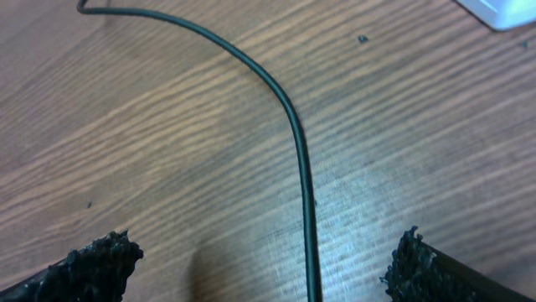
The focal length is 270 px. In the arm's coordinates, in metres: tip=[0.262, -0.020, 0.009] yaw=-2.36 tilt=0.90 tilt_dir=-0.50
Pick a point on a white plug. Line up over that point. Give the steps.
White plug: pixel (505, 13)
Going straight down, the gripper lands at: (283, 253)
Error right in the image ≈ 0.101 m
Error up in the image ≈ 0.092 m
Image right, in the arm's axes = (cos(yaw), sin(yaw)) = (cos(-2.36), sin(-2.36)) = (-0.710, -0.704)
Image up, in the arm's axes = (-sin(yaw), cos(yaw)) = (0.704, -0.710)
Move = error right · image right + error up · image up = 0.101 · (-0.710, -0.704) + 0.092 · (0.704, -0.710) = (-0.007, -0.136) m
Target = tip + move = (0.262, -0.020) + (-0.007, -0.136) = (0.255, -0.156) m
Length of the move = √((-0.007)² + (-0.136)²) = 0.136 m
Lined up to begin with (within 0.02 m)? 0.136 ≥ 0.02, so no
